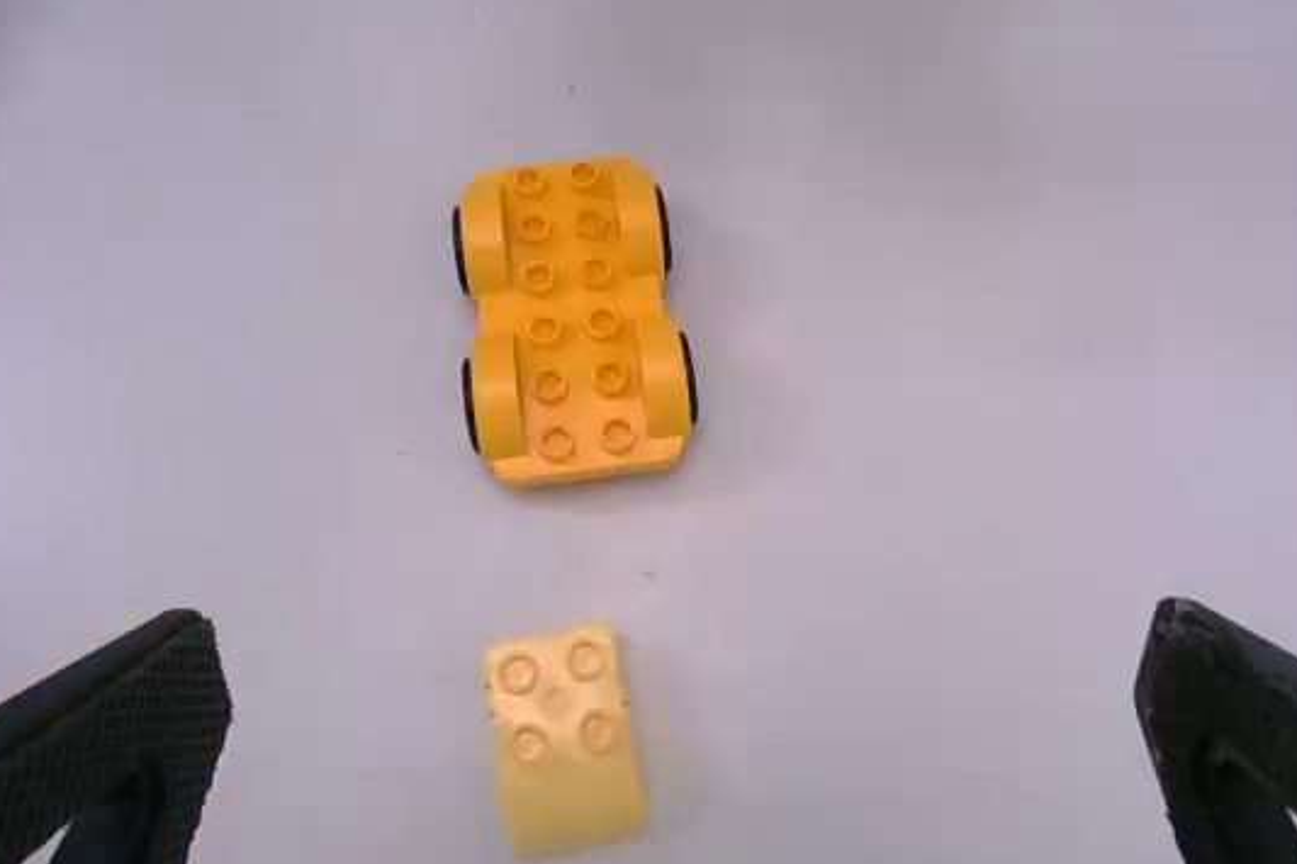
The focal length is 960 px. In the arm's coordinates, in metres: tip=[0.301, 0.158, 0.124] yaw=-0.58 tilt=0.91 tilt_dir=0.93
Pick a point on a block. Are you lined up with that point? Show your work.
Block: at (568, 780)
Where the gripper would land if lowered vertically: (640, 731)
Error right in the picture ≈ -0.018 m
Error up in the picture ≈ -0.012 m
Picture right, in the arm's axes = (cos(yaw), sin(yaw)) = (cos(-0.58), sin(-0.58)) = (0.836, -0.548)
Picture up, in the arm's axes = (-sin(yaw), cos(yaw)) = (0.548, 0.836)
Move = error right × picture right + error up × picture up = -0.018 × (0.836, -0.548) + (-0.012) × (0.548, 0.836) = (-0.022, 0.000) m
New position = tip + move = (0.301, 0.158) + (-0.022, 0.000) = (0.279, 0.158) m
Distance to move = √((-0.022)² + 0.000²) = 0.022 m
Lined up (within 0.02 m)? 0.022 ≥ 0.02, so no
